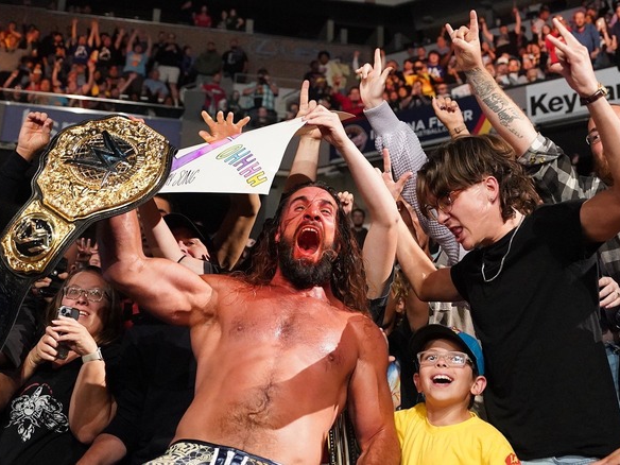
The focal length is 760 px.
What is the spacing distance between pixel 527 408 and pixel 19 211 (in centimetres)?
165

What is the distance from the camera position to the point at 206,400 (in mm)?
2350

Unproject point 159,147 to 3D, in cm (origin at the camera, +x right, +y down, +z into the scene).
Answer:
(-44, -25, 223)

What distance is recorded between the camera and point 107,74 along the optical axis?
48.2 feet

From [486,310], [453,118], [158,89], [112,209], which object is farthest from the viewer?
[158,89]

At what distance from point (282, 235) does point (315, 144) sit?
3.18 ft

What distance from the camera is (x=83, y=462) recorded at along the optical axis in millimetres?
2889

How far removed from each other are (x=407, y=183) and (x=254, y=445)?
178 centimetres

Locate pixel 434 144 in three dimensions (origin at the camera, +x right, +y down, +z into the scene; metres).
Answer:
(1.95, -1.37, 12.04)

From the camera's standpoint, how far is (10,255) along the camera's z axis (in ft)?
6.52

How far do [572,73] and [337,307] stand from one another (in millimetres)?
1096

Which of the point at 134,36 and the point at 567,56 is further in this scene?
the point at 134,36

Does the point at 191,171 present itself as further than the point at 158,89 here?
No

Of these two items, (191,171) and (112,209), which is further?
(191,171)

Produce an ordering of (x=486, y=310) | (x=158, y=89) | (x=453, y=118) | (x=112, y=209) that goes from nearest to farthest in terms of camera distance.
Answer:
(x=112, y=209) < (x=486, y=310) < (x=453, y=118) < (x=158, y=89)

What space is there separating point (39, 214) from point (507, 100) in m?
1.81

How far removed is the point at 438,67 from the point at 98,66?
6700mm

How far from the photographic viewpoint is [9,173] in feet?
12.5

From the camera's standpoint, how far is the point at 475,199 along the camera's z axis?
2.70 m

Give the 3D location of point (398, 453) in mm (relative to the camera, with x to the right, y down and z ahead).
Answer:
(285, 713, 2474)

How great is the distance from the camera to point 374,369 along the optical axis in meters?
2.58

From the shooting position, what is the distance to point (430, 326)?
9.52 ft

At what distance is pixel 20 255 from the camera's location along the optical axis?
6.49ft
